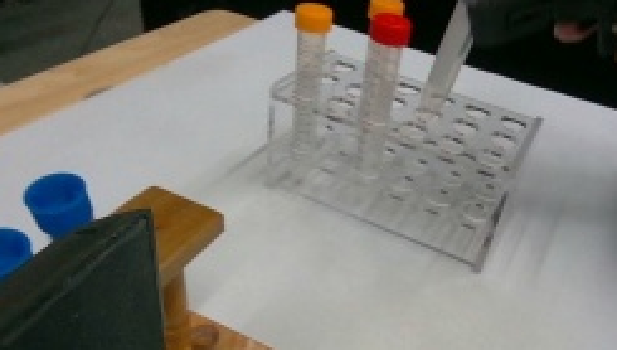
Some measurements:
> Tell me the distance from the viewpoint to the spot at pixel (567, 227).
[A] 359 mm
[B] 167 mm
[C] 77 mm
A
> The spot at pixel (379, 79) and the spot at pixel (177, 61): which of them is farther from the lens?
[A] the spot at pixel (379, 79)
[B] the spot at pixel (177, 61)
B
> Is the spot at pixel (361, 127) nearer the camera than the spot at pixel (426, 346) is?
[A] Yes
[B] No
B
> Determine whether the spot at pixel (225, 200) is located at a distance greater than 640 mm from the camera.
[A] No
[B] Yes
A
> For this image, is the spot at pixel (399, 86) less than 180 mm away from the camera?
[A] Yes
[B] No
B
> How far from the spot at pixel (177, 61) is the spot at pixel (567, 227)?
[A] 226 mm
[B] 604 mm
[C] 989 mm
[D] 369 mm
D
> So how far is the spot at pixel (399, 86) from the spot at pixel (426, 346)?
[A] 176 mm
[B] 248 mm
A
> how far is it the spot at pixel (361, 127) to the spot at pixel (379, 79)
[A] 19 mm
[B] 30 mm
B
